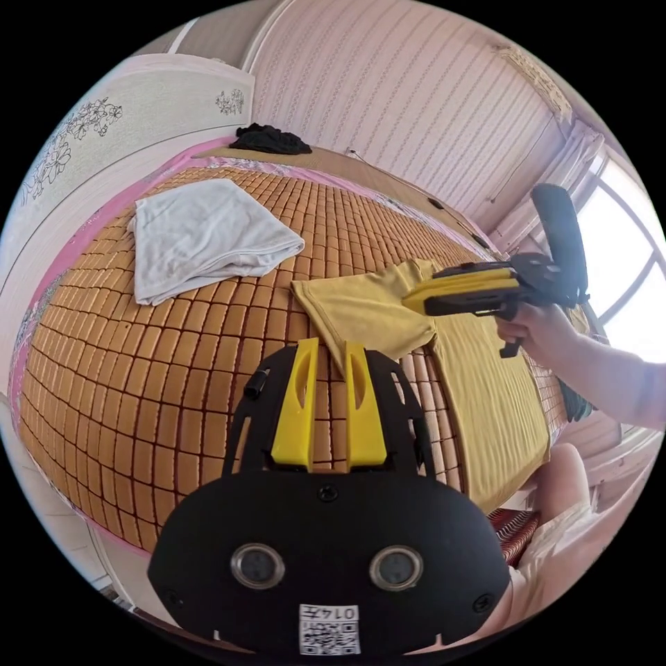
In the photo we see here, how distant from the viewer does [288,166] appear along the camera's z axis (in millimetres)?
560

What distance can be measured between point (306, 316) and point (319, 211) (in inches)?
12.22

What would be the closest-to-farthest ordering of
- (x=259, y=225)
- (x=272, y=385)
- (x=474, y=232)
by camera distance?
(x=272, y=385) < (x=259, y=225) < (x=474, y=232)

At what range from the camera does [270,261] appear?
247 mm

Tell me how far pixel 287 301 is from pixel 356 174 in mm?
959

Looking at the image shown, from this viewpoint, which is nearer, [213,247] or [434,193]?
[213,247]

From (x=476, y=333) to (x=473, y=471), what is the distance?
280 millimetres

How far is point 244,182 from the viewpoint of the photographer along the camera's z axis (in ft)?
1.252

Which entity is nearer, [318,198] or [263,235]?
[263,235]

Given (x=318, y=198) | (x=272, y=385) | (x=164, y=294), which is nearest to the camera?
(x=272, y=385)

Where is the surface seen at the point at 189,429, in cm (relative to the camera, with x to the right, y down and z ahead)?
(-12.9, 7.9, 13.3)

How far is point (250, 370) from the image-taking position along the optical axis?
0.178 m

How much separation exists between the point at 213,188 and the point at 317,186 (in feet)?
1.046

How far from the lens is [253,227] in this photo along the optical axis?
268 mm

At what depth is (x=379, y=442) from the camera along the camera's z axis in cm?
6.5

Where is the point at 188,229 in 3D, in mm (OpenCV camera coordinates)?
(-228, -172, 222)

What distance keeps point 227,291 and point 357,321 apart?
0.546 feet

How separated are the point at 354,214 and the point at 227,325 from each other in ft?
1.396

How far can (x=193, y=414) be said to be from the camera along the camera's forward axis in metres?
0.141

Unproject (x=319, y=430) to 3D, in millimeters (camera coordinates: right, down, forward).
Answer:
(-15, 84, 171)

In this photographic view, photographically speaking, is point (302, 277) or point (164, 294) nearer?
point (164, 294)

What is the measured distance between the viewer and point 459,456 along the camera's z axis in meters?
0.199

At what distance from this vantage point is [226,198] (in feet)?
0.935
